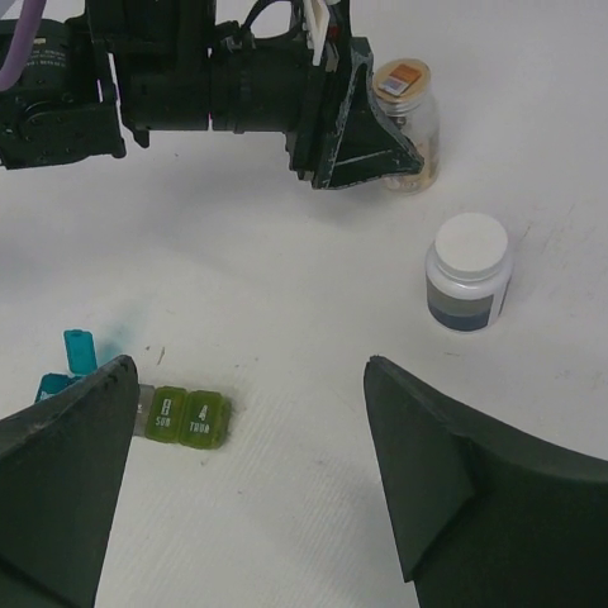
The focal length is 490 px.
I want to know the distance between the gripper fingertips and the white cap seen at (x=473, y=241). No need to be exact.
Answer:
~19 cm
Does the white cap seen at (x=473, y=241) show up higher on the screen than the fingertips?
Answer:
yes
